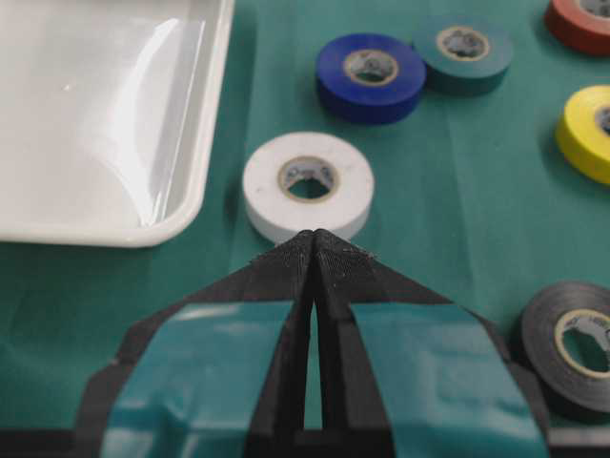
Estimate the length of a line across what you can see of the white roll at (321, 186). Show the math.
Real span: about 7.5 cm
Edge pixels: (243, 189), (374, 184)
Span in pixels = sqrt((374 - 243)^2 + (189 - 184)^2) = 131 px
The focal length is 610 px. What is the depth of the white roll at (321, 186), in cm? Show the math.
Depth = focal length * real span / span in pixels = 610 * 7.5 / 131 = 34.9 cm
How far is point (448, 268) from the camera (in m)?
0.34
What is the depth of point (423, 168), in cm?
38.7
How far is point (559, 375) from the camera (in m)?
0.29
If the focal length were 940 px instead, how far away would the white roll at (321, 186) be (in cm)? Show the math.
Depth = focal length * real span / span in pixels = 940 * 7.5 / 131 = 53.8 cm
